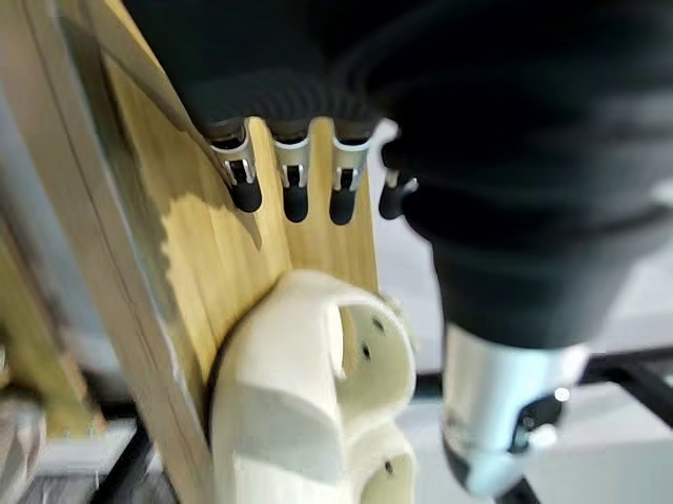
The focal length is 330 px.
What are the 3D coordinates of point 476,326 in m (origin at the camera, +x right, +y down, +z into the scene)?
(0.032, 0.013, 0.081)

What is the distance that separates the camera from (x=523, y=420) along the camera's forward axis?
0.278 feet

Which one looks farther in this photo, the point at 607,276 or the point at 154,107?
the point at 154,107

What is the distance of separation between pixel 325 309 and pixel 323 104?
0.330 feet

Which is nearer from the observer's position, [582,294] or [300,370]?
[582,294]

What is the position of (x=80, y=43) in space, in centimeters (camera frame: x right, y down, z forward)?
(-5.8, -5.0, 7.1)

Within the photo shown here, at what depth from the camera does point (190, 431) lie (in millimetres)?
116

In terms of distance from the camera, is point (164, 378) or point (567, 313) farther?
point (164, 378)

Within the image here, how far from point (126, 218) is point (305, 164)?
7.3 cm

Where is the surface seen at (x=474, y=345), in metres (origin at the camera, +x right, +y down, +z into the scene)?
(0.033, 0.019, 0.085)

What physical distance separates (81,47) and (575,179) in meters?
0.102

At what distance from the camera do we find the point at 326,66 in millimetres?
61

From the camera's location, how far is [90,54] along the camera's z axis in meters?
0.074

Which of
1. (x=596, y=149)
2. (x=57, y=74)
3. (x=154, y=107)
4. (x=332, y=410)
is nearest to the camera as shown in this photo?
(x=596, y=149)

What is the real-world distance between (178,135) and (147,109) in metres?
0.014

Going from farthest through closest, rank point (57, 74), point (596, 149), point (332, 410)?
point (332, 410), point (57, 74), point (596, 149)

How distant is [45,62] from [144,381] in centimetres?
9.0

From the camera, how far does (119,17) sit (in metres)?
0.082

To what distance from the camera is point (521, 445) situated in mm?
93

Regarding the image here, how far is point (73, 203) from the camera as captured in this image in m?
0.083

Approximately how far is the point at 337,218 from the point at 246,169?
68mm

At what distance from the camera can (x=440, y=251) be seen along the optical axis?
77 mm

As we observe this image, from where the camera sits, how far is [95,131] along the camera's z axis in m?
0.075
